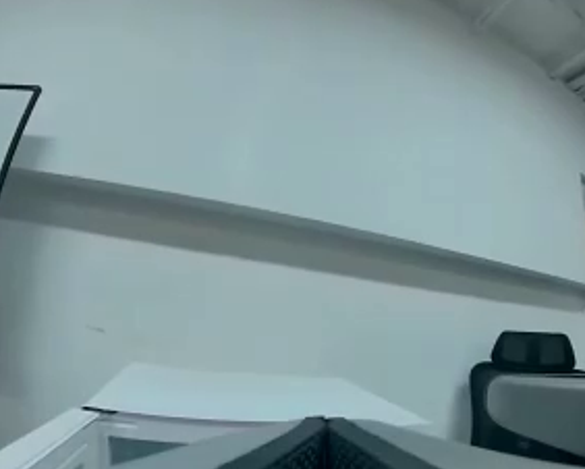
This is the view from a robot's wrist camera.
I want to know how far the spot at <498, 370> is from the camera. In inches, please.
Answer: 41.4 inches
How far off is the spot at <262, 210> from whoever took this picture in inches?
Answer: 42.1 inches
How far is the spot at <403, 376> from the spot at <372, 237> in inches?
Answer: 23.1 inches
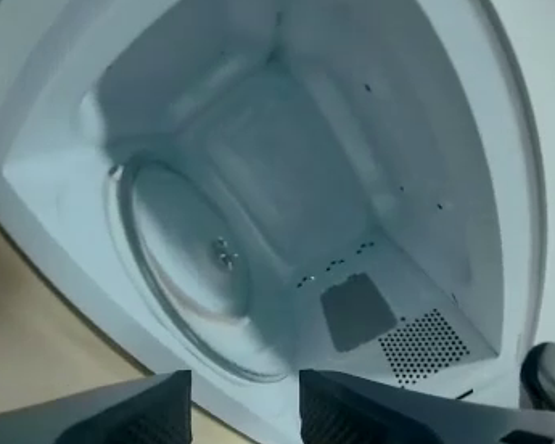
I want to know how far the spot at <237, 443> is from the camera. In inches, please.
Answer: 6.2 inches
How far off is the spot at <343, 49> from whoever took this picture in inches?
Answer: 7.3 inches
How far is the spot at <237, 443> from the spot at <203, 377> in inches?
Answer: 4.1 inches
